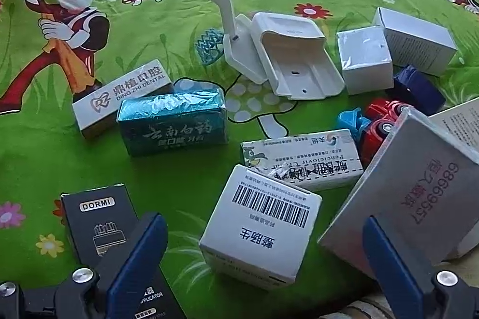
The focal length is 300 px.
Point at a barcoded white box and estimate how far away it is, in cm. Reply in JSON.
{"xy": [262, 228], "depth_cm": 11.1}
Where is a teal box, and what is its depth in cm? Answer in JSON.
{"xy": [172, 127], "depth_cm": 17.9}
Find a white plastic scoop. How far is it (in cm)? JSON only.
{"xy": [288, 52], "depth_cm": 24.1}
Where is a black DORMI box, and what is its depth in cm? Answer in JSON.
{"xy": [109, 231], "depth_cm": 12.9}
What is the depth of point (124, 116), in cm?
17.0
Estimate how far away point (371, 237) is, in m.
0.101
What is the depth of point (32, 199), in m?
0.144
